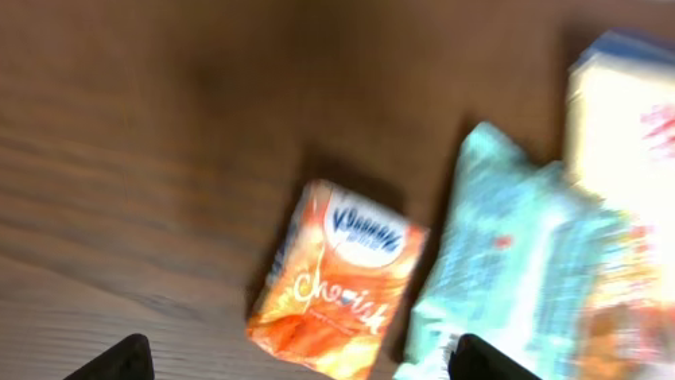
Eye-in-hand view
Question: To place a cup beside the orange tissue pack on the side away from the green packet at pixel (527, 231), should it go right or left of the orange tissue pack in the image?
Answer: left

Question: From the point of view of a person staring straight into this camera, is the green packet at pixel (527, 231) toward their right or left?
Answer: left

